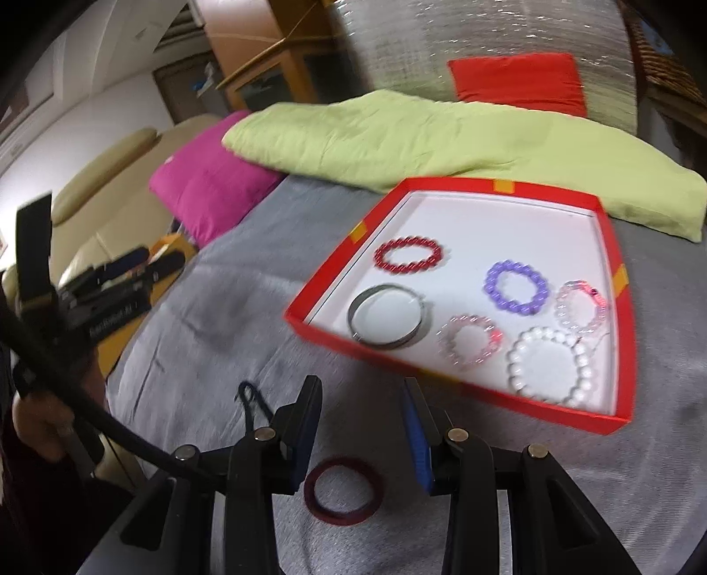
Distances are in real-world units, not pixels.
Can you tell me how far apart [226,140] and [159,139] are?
0.548m

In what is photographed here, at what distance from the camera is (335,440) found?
17.0 centimetres

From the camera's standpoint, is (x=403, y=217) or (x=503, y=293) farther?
(x=403, y=217)

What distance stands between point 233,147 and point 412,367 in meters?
0.571

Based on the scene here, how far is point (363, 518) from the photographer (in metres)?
0.127

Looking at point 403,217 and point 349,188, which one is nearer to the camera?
point 403,217

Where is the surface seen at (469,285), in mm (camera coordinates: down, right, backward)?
(-22, 94, -216)

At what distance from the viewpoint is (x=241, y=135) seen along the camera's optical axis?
17.10 inches

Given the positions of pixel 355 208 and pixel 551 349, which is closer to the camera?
pixel 551 349

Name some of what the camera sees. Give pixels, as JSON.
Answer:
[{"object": "silver bangle", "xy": [388, 316]}, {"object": "red tray", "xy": [623, 376]}, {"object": "dark red bangle", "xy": [343, 490]}]

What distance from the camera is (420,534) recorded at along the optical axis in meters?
0.113

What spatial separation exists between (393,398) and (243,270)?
11.32 inches

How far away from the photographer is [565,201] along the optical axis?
0.771 feet

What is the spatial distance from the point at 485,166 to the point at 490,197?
0.052 m

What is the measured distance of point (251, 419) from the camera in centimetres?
19.9

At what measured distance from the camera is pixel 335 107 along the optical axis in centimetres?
49.2

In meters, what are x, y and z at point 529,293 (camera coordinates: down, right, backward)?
(-0.015, 0.140, -0.191)

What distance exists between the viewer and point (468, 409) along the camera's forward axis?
15.5 centimetres
